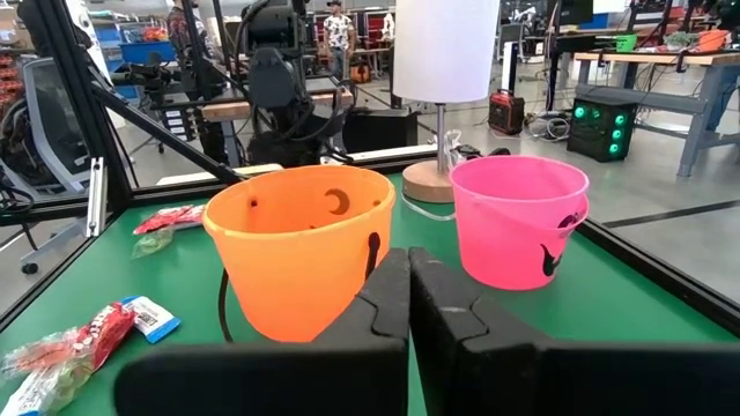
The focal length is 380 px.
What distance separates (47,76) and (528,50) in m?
4.830

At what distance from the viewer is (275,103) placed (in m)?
0.499

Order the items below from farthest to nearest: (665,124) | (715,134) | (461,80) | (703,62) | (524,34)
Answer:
1. (524,34)
2. (665,124)
3. (715,134)
4. (703,62)
5. (461,80)

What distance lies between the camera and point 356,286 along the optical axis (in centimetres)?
33.0

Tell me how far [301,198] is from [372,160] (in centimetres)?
42.9

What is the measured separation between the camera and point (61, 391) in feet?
1.035

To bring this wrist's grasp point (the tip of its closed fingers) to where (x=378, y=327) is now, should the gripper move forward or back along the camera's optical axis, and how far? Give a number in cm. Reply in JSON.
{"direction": "back", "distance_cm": 4.7}

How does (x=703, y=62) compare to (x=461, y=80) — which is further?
(x=703, y=62)

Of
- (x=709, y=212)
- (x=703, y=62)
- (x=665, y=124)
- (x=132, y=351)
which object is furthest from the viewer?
(x=665, y=124)

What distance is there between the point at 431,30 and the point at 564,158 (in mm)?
3198

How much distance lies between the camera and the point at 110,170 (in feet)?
2.263

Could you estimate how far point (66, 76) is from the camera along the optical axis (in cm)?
61.3

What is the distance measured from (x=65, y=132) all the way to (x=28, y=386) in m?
2.213

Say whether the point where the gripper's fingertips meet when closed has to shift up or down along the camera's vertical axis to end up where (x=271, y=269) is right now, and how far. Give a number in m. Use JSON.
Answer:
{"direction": "down", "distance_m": 0.033}

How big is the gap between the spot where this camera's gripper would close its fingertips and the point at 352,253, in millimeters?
202

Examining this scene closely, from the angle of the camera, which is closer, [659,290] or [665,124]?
[659,290]

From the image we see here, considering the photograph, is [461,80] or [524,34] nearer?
[461,80]

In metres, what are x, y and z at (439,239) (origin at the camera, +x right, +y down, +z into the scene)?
(0.100, 0.049, 0.528)

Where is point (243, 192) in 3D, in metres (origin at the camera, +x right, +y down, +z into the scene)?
(-0.134, -0.013, 0.403)

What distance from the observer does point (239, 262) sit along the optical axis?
302 mm

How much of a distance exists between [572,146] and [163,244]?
12.133 feet

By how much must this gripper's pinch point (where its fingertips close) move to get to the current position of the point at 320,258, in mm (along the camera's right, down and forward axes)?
(-48, 23, 186)

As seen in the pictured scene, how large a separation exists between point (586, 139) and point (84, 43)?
3.610m

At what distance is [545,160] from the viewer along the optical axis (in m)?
0.458

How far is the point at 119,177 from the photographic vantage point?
2.303 ft

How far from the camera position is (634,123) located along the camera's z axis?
3.068m

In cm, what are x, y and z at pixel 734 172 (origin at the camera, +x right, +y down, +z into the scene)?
(269.3, -23.4, 274.0)
